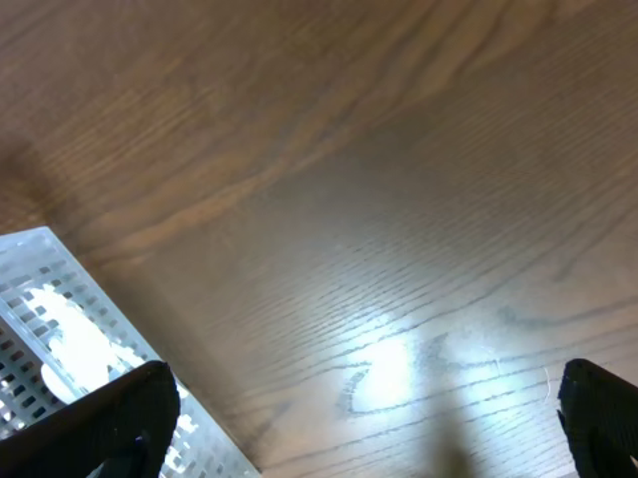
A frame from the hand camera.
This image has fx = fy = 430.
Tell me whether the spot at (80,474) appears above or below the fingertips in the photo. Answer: below
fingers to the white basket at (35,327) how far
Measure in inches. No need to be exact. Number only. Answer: 13
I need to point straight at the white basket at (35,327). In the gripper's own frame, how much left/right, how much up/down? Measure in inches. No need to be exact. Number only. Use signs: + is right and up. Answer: [-9, -5]
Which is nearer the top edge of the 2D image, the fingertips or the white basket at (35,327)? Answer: the white basket at (35,327)
